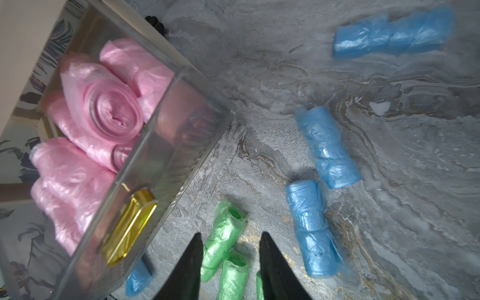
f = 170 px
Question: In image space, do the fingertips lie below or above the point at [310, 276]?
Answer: Above.

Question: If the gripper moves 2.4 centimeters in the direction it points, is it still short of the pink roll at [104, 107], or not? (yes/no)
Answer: Yes.

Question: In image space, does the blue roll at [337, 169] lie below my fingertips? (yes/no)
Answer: No.

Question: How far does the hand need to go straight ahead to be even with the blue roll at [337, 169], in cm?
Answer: 10.7 centimeters.

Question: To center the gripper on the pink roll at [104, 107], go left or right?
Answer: Left.

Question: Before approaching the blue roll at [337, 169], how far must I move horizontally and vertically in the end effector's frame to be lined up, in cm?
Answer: Right 12.4 centimeters, down 2.4 centimeters.

